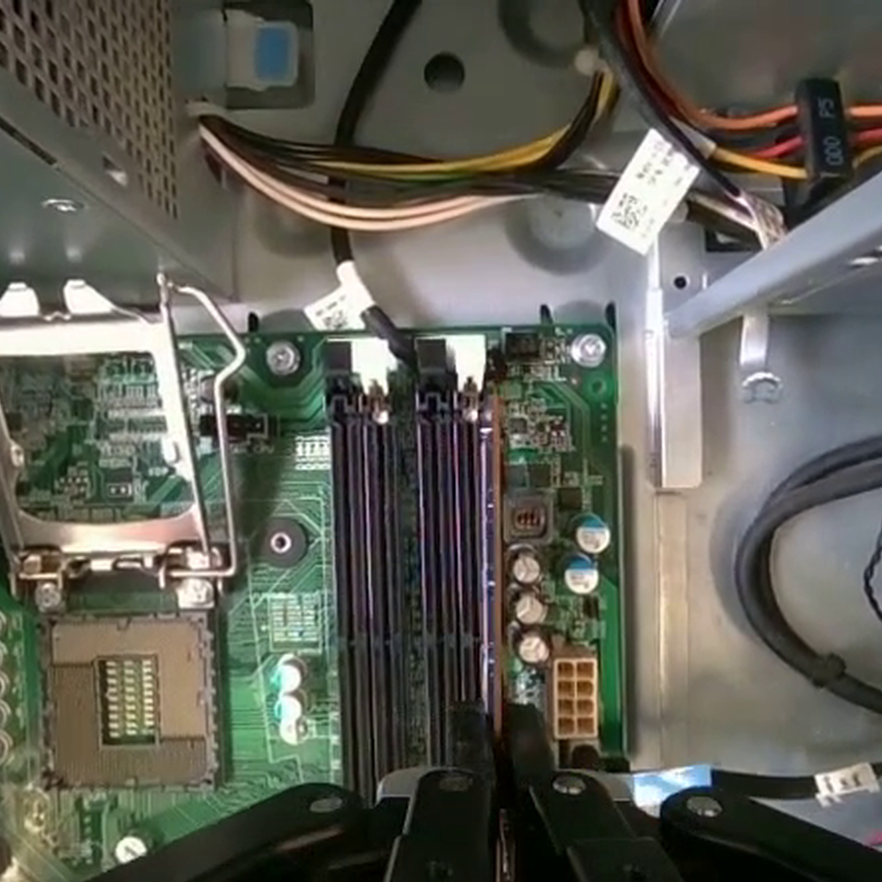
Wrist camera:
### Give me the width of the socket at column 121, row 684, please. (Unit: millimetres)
39

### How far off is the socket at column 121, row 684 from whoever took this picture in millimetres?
186

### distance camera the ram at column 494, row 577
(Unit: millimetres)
178

